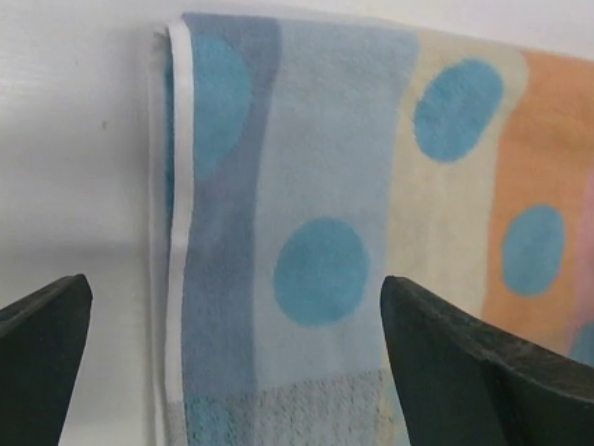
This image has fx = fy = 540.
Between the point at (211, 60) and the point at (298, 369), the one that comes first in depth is the point at (211, 60).
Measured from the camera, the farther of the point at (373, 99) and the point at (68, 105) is the point at (373, 99).
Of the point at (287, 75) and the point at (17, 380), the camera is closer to the point at (17, 380).
